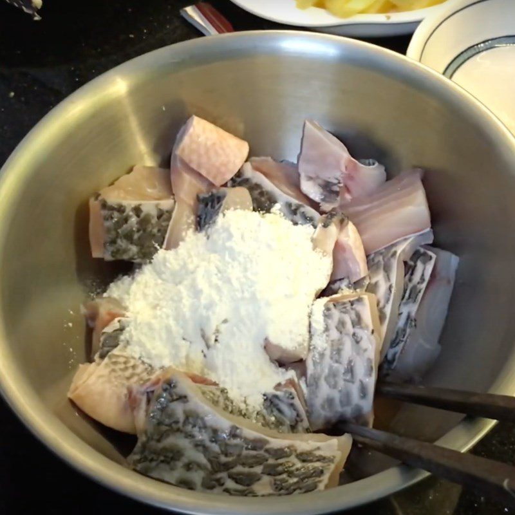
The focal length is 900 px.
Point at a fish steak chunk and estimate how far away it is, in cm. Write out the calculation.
Location: (132, 216)
Opposite edges: (102, 257), (163, 168)
Span in the image = √((163 - 102)² + (257 - 168)²) = 108 px
True span ≈ 5.3 cm
Distance from the camera = focal length × true span / span in the image = 900 × 5.3 / 108 = 44.2 cm
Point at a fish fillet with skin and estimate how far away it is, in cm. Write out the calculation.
Location: (228, 449)
Opposite edges: (140, 425), (338, 474)
Span in the image = √((338 - 140)² + (474 - 425)²) = 204 px
True span ≈ 8.3 cm
Distance from the camera = focal length × true span / span in the image = 900 × 8.3 / 204 = 36.6 cm
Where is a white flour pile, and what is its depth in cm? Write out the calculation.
Location: (227, 301)
Opposite edges: (129, 346), (326, 257)
Span in the image = √((326 - 129)² + (346 - 257)²) = 216 px
True span ≈ 9.8 cm
Distance from the camera = focal length × true span / span in the image = 900 × 9.8 / 216 = 40.8 cm
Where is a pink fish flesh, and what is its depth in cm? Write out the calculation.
Location: (429, 321)
Opposite edges: (408, 380), (450, 253)
Span in the image = √((450 - 408)² + (380 - 253)²) = 134 px
True span ≈ 6.3 cm
Distance from the camera = focal length × true span / span in the image = 900 × 6.3 / 134 = 42.3 cm
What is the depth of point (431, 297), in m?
0.430
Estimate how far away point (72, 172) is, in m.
0.431
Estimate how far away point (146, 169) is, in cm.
46.1
